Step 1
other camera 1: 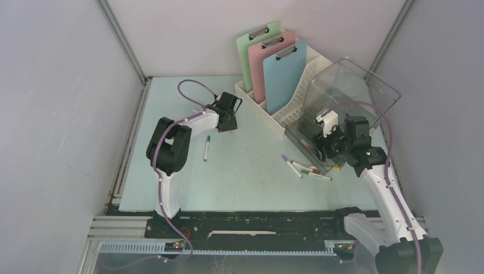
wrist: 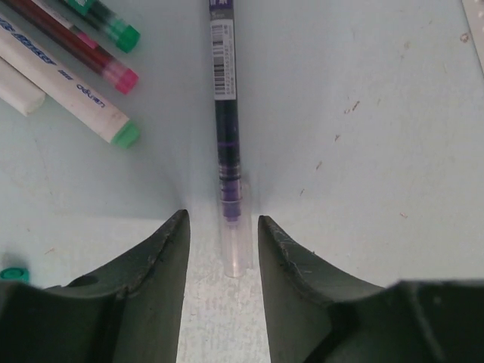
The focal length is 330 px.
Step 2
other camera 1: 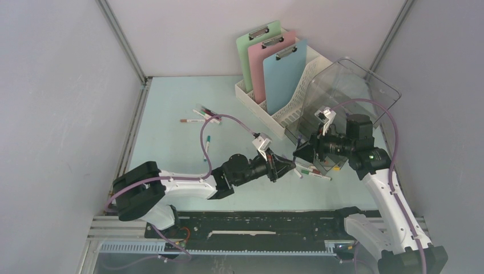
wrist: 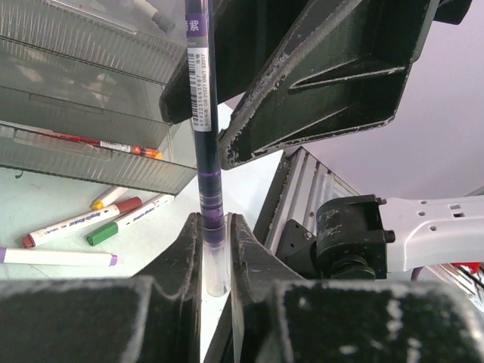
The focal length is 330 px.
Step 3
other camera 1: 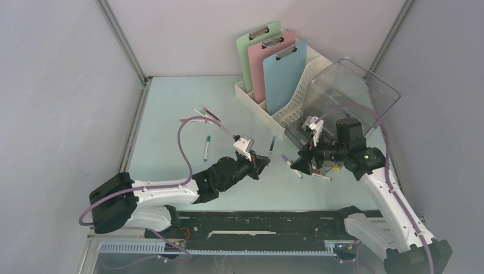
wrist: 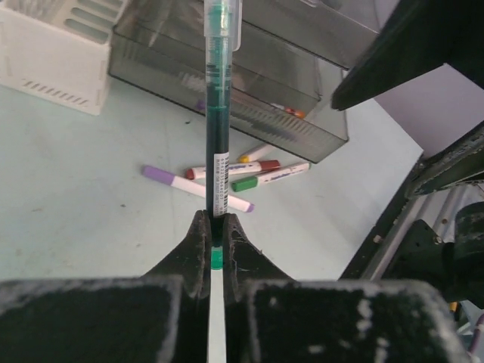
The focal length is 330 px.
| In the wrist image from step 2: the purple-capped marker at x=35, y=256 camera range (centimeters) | 26.7 |
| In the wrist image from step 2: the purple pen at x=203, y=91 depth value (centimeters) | 11.3 |
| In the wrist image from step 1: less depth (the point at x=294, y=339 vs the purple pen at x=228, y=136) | point at x=294, y=339 |
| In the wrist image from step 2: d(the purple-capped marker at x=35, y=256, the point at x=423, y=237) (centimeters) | 35.0 |
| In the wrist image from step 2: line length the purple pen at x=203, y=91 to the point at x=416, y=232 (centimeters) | 28.0 |
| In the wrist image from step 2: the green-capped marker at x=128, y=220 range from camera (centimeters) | 33.7 |
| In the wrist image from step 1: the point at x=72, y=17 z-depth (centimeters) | 11.8 |
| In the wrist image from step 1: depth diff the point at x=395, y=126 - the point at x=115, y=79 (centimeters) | 3.3 |
